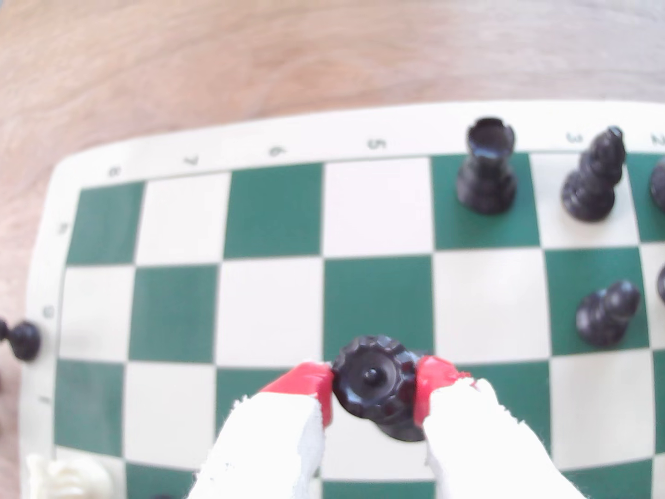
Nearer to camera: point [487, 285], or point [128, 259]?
point [487, 285]
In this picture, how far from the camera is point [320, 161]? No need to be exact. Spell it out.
twenty-one centimetres
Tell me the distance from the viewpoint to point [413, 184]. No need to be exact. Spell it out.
twenty centimetres
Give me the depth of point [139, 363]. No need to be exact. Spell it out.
nineteen centimetres
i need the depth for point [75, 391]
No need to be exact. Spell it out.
nineteen centimetres
